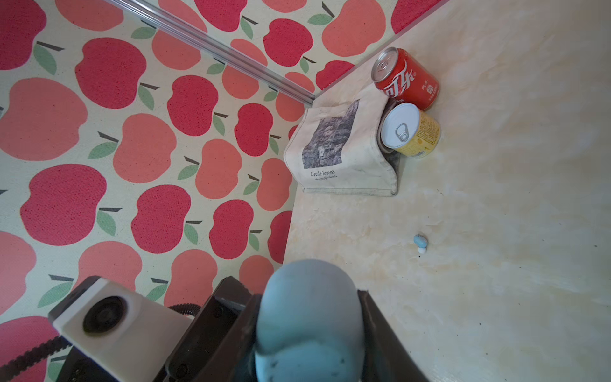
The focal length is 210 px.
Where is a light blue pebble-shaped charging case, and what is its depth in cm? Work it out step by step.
Location: (307, 297)
Edges: (257, 320), (363, 320)
Size in pixels = 363 - 257 = 106 px
Real size ~ 4.0 cm
Depth = focal length * real size / size in pixels = 210 * 4.0 / 106 = 7.9 cm
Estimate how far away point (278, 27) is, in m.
0.61
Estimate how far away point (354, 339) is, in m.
0.08
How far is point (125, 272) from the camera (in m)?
0.58
